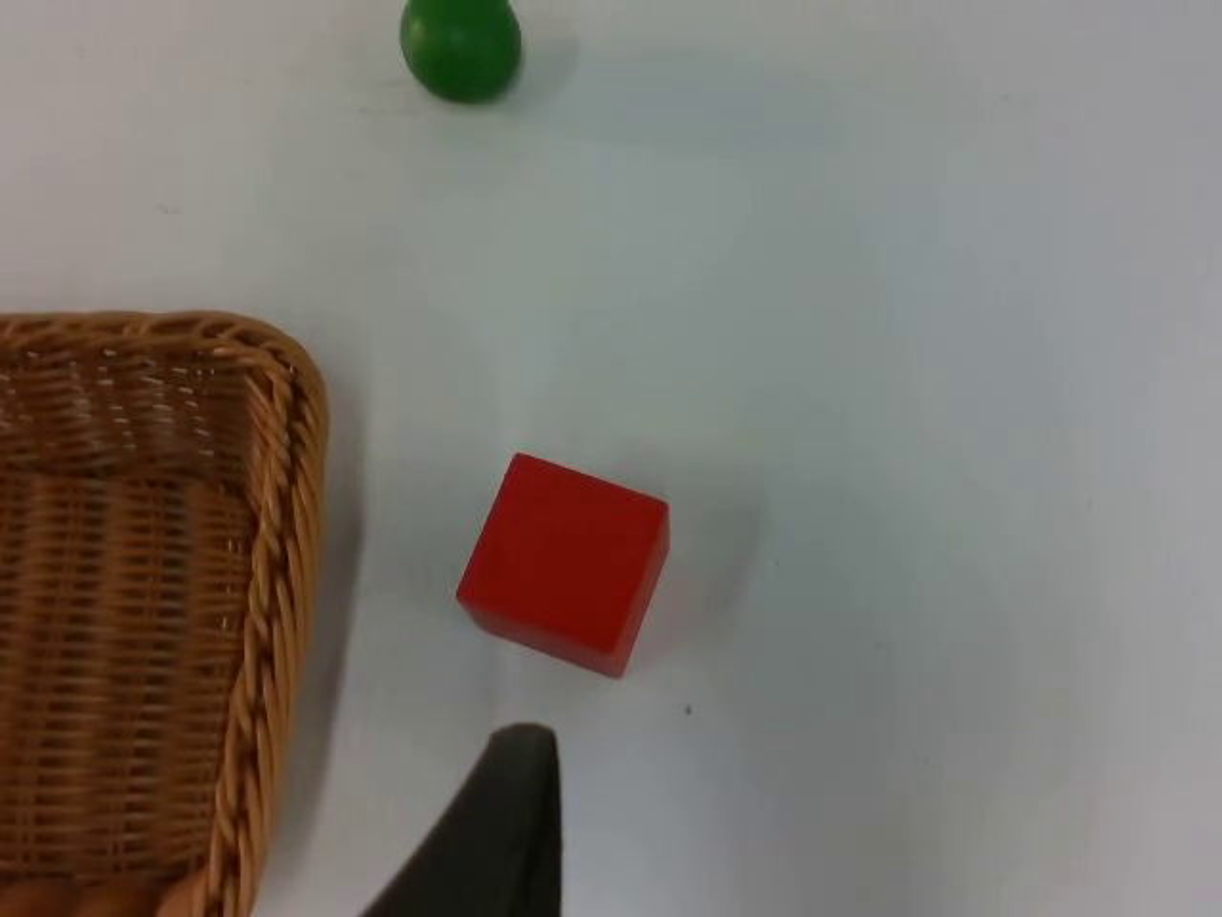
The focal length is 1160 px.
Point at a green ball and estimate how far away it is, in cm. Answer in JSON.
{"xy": [461, 42], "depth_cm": 41.9}
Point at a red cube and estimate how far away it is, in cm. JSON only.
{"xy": [569, 553], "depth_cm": 33.7}
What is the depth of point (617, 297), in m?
0.42
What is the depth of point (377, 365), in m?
0.41
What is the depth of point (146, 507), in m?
0.38
